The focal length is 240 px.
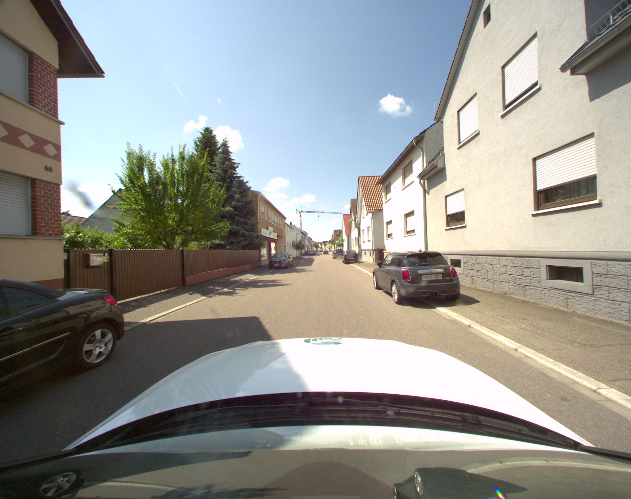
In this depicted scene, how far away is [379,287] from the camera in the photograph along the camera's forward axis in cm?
883

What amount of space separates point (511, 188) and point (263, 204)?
78.0ft

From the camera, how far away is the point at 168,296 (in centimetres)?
849

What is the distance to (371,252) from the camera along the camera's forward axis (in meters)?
24.9

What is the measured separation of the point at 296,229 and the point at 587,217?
61068 millimetres

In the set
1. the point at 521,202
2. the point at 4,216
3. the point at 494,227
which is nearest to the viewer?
the point at 4,216

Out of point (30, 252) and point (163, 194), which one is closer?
point (30, 252)

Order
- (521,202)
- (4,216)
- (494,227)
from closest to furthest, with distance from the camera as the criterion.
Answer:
(4,216)
(521,202)
(494,227)

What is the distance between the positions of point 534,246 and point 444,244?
420 centimetres

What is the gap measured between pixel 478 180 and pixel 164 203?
12169mm

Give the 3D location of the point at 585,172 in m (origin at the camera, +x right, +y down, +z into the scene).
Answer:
(5.28, -1.48, 4.69)

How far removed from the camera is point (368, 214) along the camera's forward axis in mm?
25255

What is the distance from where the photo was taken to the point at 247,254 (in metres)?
20.3

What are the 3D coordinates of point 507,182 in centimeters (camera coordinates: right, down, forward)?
(523, -179, 657)

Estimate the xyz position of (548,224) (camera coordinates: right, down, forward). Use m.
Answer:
(5.26, -0.53, 5.43)

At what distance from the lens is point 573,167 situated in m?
4.91

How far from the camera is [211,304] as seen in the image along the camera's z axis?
7.14 metres

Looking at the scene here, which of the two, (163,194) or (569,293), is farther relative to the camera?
(163,194)

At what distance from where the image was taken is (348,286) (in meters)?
9.63

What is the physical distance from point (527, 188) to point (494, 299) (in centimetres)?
288

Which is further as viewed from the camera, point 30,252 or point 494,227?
point 494,227

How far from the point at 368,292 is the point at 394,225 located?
968cm

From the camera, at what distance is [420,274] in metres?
6.12
